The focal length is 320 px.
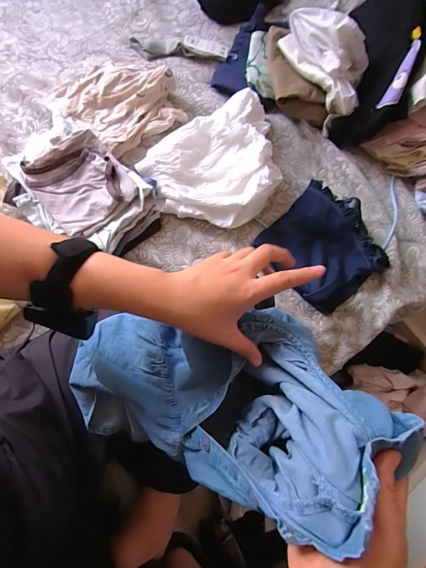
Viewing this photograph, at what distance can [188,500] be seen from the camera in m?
0.860

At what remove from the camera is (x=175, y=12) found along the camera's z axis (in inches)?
31.93

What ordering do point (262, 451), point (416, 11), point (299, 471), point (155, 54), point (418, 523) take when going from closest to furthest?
point (299, 471), point (262, 451), point (416, 11), point (418, 523), point (155, 54)

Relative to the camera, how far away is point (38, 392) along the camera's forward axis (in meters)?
0.389

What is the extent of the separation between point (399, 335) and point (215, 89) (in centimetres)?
77.2

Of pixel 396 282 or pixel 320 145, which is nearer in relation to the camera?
pixel 396 282

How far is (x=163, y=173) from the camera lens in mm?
593

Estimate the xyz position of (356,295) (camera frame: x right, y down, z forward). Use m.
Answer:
(0.268, 0.020, 0.606)

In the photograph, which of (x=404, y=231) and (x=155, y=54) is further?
(x=155, y=54)

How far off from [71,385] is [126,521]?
22.8 cm

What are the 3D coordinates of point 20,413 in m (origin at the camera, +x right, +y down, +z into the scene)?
(-0.217, 0.145, 0.357)

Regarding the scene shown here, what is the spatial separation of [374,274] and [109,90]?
0.656 m

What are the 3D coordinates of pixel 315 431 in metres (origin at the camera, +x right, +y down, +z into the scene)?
(0.084, 0.121, 0.270)

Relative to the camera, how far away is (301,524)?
0.780ft

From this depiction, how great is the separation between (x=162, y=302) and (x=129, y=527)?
0.384 meters

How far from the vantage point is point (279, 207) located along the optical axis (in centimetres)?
65.4

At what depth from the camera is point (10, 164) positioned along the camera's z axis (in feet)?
1.939

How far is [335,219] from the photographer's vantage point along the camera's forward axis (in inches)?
23.87

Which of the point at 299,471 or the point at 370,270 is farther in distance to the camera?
the point at 370,270

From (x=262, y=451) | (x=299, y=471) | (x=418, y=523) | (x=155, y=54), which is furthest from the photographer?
(x=155, y=54)

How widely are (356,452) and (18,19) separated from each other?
1111mm

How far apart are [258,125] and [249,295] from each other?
1.510 feet

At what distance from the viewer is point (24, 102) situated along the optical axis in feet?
2.212
